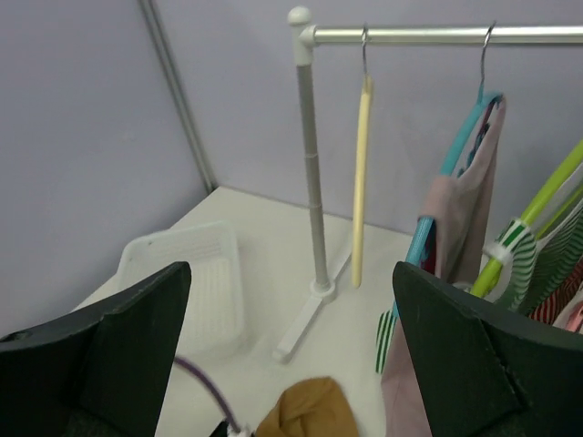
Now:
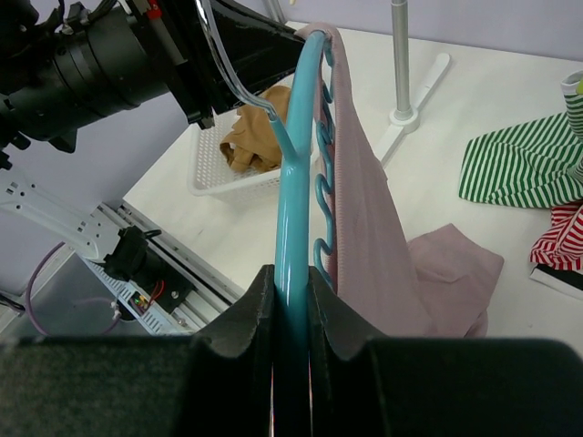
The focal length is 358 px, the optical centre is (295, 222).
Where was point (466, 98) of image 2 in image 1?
[375, 273]
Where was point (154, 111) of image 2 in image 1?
[71, 266]
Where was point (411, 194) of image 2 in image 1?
[332, 368]
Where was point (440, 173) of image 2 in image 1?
[357, 346]
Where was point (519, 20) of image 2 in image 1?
[409, 213]
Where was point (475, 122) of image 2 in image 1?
[384, 295]
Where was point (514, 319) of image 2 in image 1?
out of view
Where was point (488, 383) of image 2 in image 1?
on the gripper
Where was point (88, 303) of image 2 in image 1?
out of view
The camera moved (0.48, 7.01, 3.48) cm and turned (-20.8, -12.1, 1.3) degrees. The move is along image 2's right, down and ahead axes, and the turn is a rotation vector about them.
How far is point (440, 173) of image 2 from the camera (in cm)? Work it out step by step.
Same point in image 1: (357, 346)
Lens distortion: small
Corrected for the turn = (357, 346) rotated by (20.8, 12.1, -1.3) degrees = (435, 212)
Shift in y = 212 - 173 = 39 px
Pixels from centre = 212 - 222 = -10 px
Depth = (focal length * move down - pixels from centre * move ahead) / shift = (358 * 7.01 - (-10) * 3.48) / 39 = (2509.58 - (-34.8)) / 39 = 2544.38 / 39 = 65.2 cm
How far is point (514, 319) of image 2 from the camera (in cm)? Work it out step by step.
Same point in image 1: out of view, so can't triangulate
Depth: about 48.9 cm
